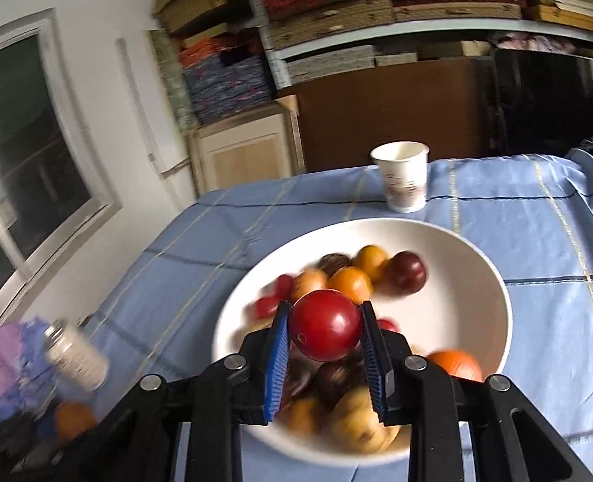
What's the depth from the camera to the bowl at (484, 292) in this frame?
20.1 centimetres
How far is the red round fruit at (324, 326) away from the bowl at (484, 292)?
17.9 centimetres
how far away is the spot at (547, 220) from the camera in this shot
25.9 centimetres
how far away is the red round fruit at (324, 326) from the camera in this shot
10.2 centimetres
